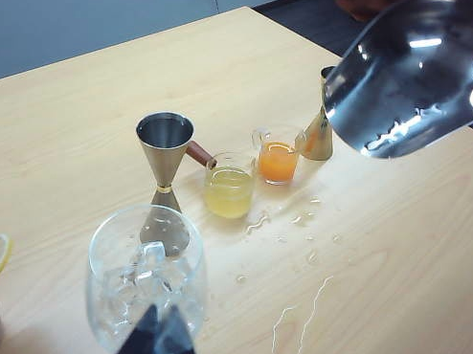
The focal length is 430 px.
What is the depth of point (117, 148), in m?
0.60
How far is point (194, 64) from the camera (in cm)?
78.5
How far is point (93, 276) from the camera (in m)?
0.24
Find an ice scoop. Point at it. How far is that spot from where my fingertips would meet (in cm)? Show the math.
Where the fingertips would meet: at (161, 323), depth ~ 9.5 cm
Ice scoop: at (416, 77), depth ~ 29.8 cm
Forward = object depth - fingertip depth = 29.8 - 9.5 = 20.3 cm
Right of the fingertips ~ 15.4 cm
Down from the fingertips ~ -8.7 cm
Total distance = sqrt(forward**2 + right**2 + down**2) = sqrt(20.3**2 + 15.4**2 + (-8.7)**2) = 26.9 cm
